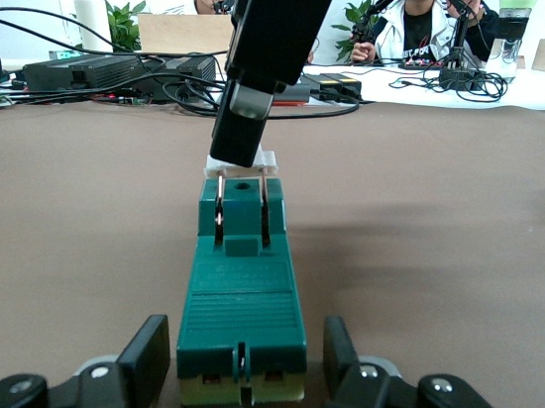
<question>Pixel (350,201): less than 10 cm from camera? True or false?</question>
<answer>false</answer>
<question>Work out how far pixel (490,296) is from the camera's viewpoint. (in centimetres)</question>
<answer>19.3 cm</answer>
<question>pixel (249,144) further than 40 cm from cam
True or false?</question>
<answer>false</answer>
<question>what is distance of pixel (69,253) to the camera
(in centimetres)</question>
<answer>22.8 cm</answer>
